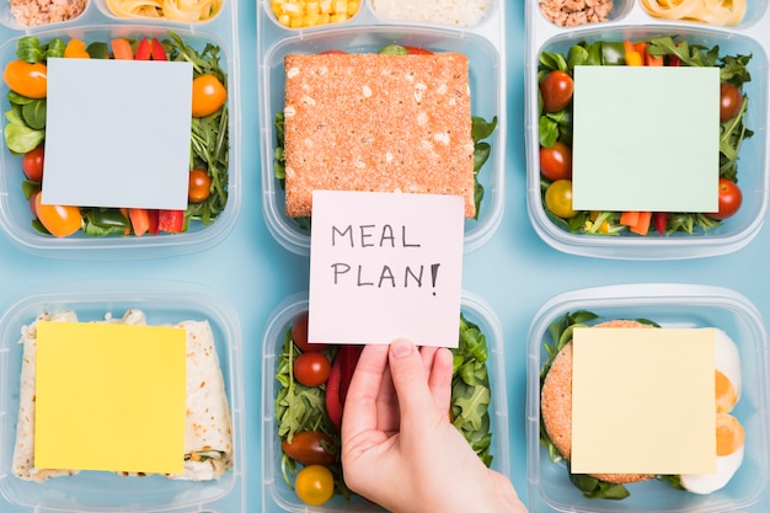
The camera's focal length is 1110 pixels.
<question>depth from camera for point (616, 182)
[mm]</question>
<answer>Its depth is about 587mm.</answer>
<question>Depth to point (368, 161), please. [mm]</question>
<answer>Approximately 567mm.</answer>
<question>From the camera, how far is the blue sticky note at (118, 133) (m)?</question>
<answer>Roughly 0.579m from the viewpoint.</answer>
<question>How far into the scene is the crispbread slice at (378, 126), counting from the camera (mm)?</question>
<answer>Around 569mm.</answer>
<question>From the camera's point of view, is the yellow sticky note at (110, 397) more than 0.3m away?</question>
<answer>yes</answer>
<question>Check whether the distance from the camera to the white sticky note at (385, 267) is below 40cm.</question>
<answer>no</answer>
